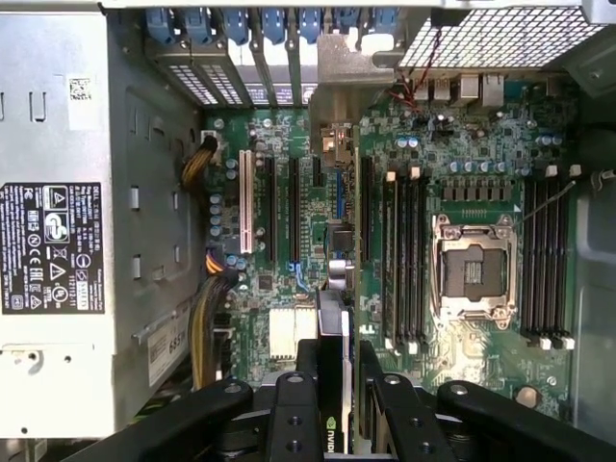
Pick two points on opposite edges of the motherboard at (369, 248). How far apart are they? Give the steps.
True size ~ 31.5 cm
Endpoints: (206, 246), (569, 251)
Size in pixels = sqrt((569 - 206)**2 + (251 - 246)**2) = 363 px
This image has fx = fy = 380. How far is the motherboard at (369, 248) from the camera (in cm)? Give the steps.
Depth = focal length * true size / size in pixels = 380 * 31.5 / 363 = 33.0 cm
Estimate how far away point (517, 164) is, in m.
0.325
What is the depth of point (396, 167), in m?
0.323
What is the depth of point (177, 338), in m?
0.281
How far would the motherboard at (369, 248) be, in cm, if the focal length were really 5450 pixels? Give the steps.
Depth = focal length * true size / size in pixels = 5450 * 31.5 / 363 = 472.9 cm
